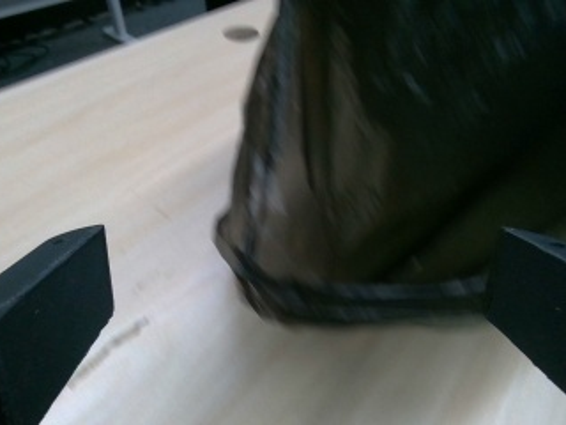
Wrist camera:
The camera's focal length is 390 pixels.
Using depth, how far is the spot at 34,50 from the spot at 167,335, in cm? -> ~231.8 cm.
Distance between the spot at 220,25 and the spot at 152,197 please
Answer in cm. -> ~34.7 cm.
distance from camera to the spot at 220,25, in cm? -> ~54.0 cm.
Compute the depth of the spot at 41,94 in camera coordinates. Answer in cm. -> ~39.8 cm.
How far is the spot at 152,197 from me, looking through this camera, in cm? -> ~30.3 cm.
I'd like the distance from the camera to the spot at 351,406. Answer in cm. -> ~20.7 cm.
